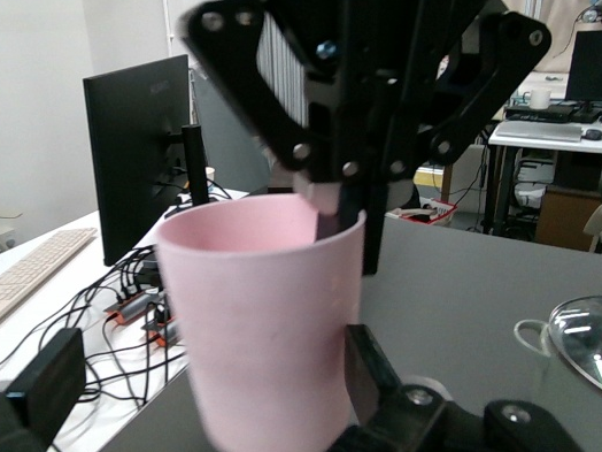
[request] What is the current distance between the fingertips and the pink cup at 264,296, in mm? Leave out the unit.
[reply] 42
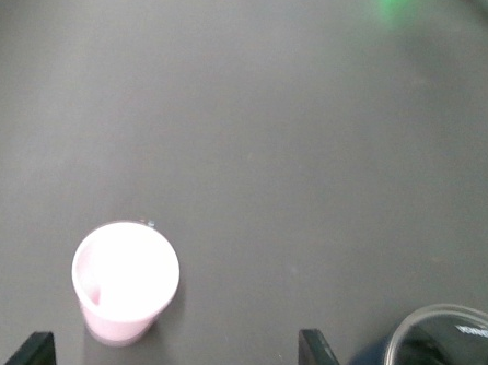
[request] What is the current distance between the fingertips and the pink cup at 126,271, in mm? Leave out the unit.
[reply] 203
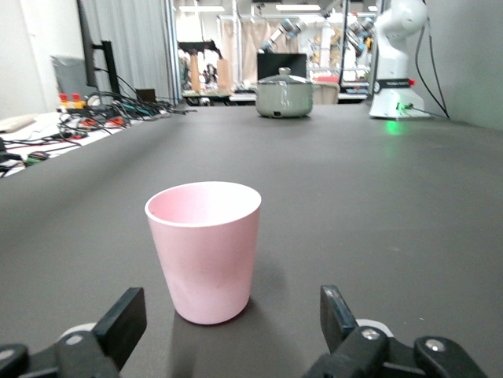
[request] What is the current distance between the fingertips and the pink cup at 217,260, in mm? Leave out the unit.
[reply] 30
